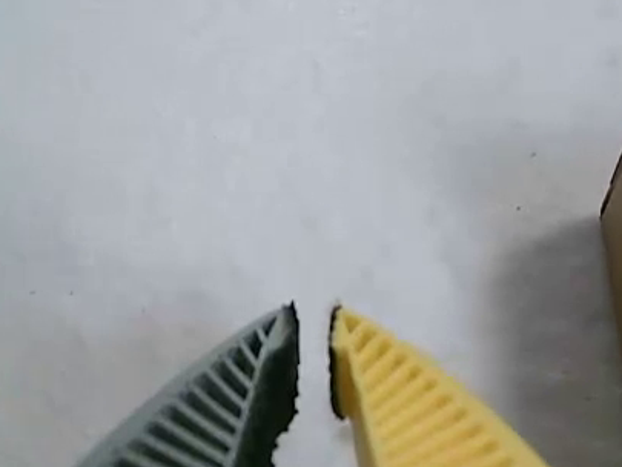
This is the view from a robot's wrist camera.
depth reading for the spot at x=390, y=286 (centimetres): 20.4
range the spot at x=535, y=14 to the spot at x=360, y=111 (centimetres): 7.7
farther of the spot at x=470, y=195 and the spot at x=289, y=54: spot at x=289, y=54
